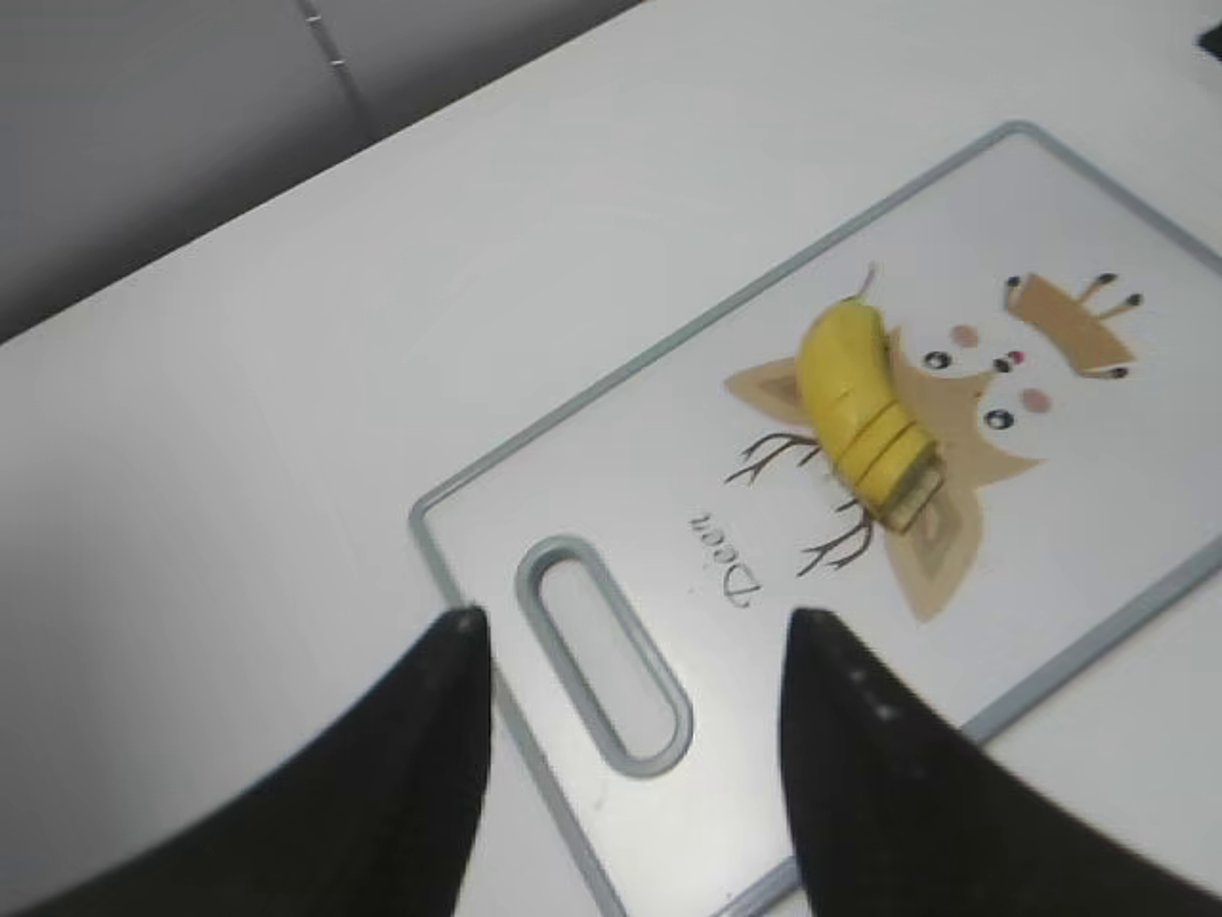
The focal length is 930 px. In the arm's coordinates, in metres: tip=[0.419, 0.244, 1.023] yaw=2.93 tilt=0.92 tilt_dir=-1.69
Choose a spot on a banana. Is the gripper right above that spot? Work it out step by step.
Banana: at (884, 457)
Where the gripper would land: (706, 897)
Offset right in the picture ~ 0.077 m
Offset up in the picture ~ 0.152 m
Picture right, in the arm's axes = (cos(yaw), sin(yaw)) = (cos(2.93), sin(2.93)) = (-0.978, 0.210)
Picture up, in the arm's axes = (-sin(yaw), cos(yaw)) = (-0.210, -0.978)
Move = offset right * picture right + offset up * picture up = 0.077 * (-0.978, 0.210) + 0.152 * (-0.210, -0.978) = (-0.107, -0.132) m
New position = tip + move = (0.419, 0.244) + (-0.107, -0.132) = (0.312, 0.112) m
Length of the move = sqrt((-0.107)**2 + (-0.132)**2) = 0.170 m
Lined up (within 0.02 m)? 0.170 >= 0.02, so no
